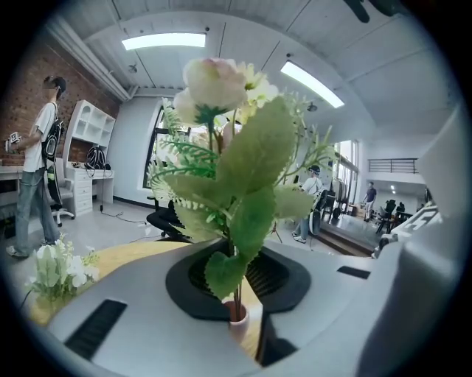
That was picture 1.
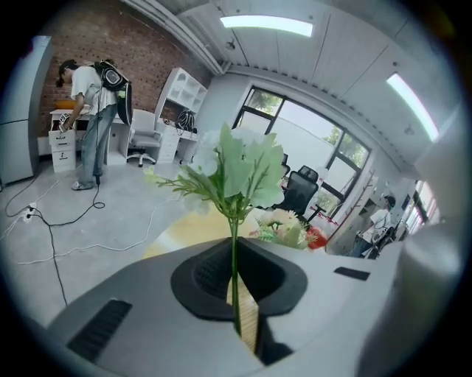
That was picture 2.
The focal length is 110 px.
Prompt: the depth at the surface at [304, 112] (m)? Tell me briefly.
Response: The distance from the camera to the surface at [304, 112] is 2.23 meters.

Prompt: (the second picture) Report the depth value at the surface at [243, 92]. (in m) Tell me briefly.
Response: The range from the camera to the surface at [243, 92] is 2.32 meters.

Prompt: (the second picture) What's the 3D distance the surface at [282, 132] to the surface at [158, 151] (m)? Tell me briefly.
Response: The real-world distance between the surface at [282, 132] and the surface at [158, 151] is approximately 2.80 meters.

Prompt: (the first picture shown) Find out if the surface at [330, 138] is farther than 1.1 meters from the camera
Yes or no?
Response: Yes.

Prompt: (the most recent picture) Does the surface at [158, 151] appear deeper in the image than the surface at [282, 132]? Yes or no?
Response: No.

